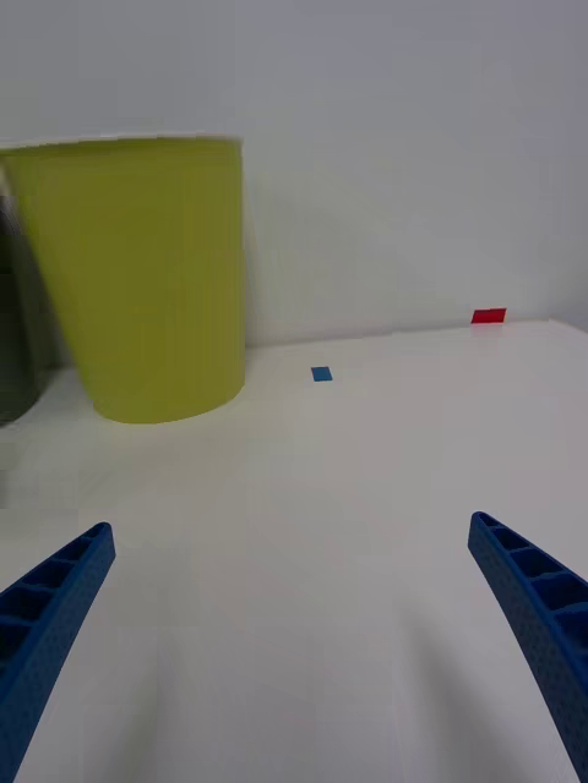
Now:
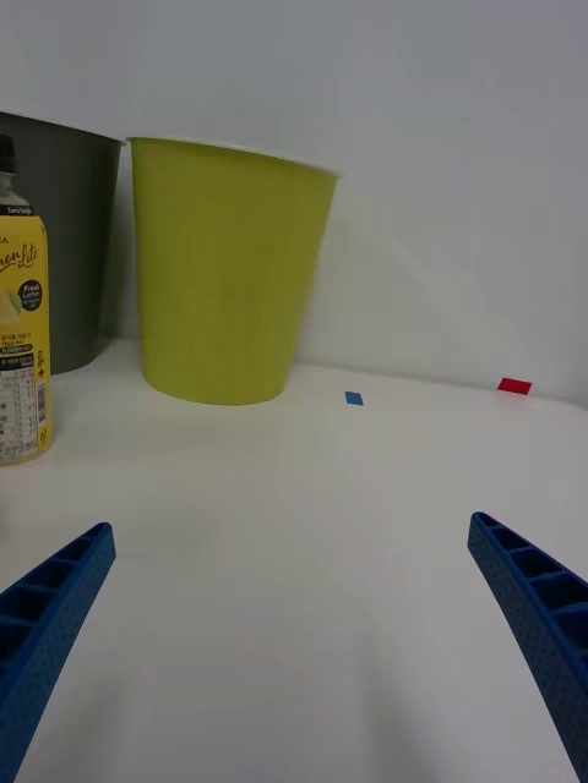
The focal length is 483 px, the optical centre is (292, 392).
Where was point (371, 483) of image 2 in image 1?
[352, 472]
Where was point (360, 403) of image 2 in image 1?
[329, 377]
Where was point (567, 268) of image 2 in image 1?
[517, 179]
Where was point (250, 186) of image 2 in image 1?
[139, 177]
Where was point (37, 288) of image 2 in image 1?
out of view
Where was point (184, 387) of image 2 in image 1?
[135, 410]
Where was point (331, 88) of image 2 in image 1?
[213, 38]
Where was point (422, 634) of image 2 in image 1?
[430, 649]
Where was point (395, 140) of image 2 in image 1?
[299, 81]
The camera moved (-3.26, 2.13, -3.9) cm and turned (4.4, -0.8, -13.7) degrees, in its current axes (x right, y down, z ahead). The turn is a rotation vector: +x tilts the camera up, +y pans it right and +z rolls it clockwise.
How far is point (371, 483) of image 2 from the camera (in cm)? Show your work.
In image 1: (352, 472)
Lens distortion: small
Without the rotation = (352, 472) rotated by (-4.4, 0.8, 13.7) degrees = (334, 524)
Parallax in y = 524 - 483 = 41 px
Pixels from centre = 524 - 392 = 132 px
Depth = (focal length * move down - pixels from centre * move ahead) / parallax = (483 * 2.13 - 132 * (-3.9)) / 41 = (1028.79 - (-514.8)) / 41 = 1543.59 / 41 = 37.6 cm
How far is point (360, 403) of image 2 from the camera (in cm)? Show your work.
In image 1: (329, 377)
Lens distortion: small
Without the rotation = (329, 377) rotated by (-4.4, 0.8, 13.7) degrees = (334, 424)
Parallax in x = 334 - 360 = -26 px
Pixels from centre = 334 - 292 = 42 px
Depth = (focal length * move right - pixels from centre * move ahead) / parallax = (483 * (-3.26) - 42 * (-3.9)) / (-26) = (-1574.58 - (-163.8)) / (-26) = -1410.78 / (-26) = 54.3 cm
